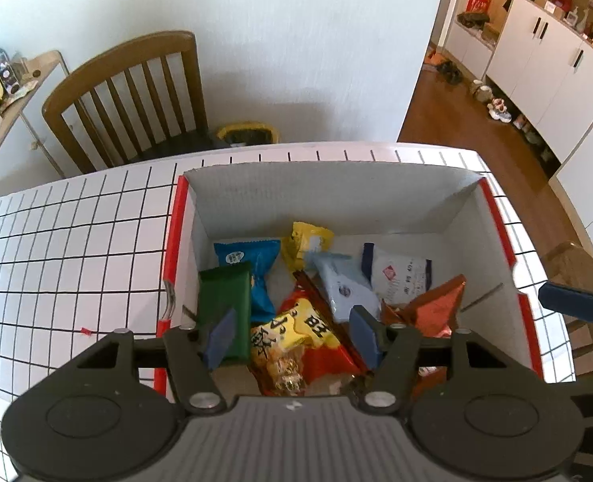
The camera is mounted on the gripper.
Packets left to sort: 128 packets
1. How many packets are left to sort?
There are 128 packets left to sort.
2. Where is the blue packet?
The blue packet is inside the open box, next to the green packet.
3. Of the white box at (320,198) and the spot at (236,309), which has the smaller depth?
the spot at (236,309)
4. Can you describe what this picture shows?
A black gripper is held over an open box of colourful packets on a table with a white, black-lined grid pattern, with a wooden chair behind it.
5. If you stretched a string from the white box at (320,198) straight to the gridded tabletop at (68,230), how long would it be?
~33.1 centimetres
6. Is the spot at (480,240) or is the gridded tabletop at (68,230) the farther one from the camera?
the gridded tabletop at (68,230)
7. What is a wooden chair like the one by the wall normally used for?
It is normally used for sitting on.
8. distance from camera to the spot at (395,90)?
~102.9 centimetres
